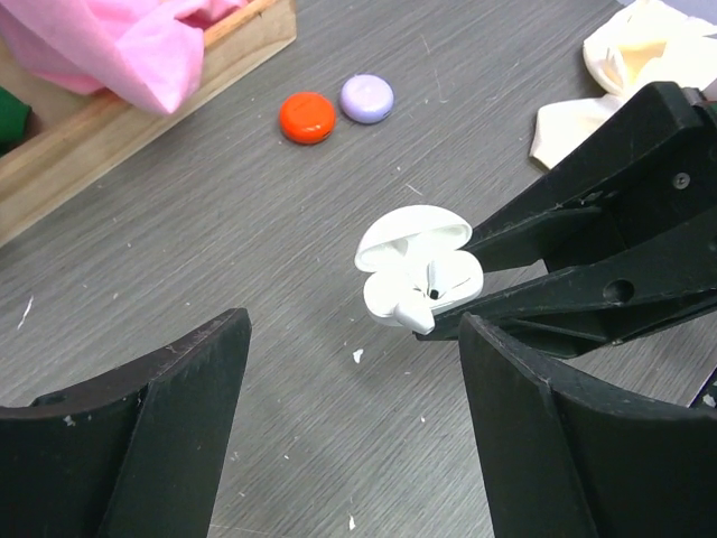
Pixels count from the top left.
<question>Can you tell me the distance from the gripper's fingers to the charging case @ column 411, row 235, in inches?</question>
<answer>1.7</answer>
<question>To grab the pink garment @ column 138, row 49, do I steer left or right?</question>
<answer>left</answer>
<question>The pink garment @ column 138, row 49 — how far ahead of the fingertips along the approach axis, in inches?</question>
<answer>9.2</answer>
